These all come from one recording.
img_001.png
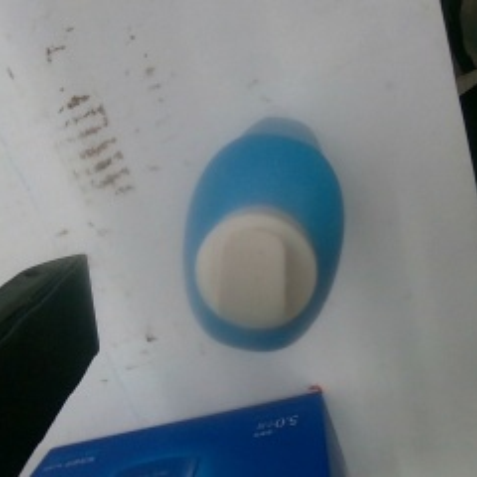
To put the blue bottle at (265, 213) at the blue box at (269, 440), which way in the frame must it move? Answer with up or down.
Down.
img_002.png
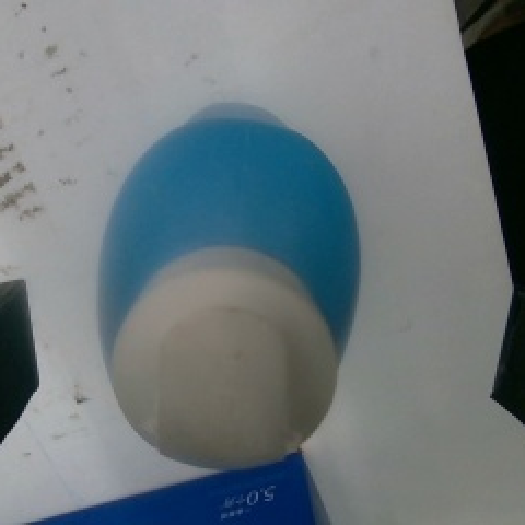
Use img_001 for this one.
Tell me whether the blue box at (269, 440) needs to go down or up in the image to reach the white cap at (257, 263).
Up.
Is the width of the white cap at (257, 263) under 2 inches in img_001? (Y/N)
Y.
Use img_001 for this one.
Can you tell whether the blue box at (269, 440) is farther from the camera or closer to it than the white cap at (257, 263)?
Farther.
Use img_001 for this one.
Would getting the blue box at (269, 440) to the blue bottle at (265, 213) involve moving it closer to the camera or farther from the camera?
Closer.
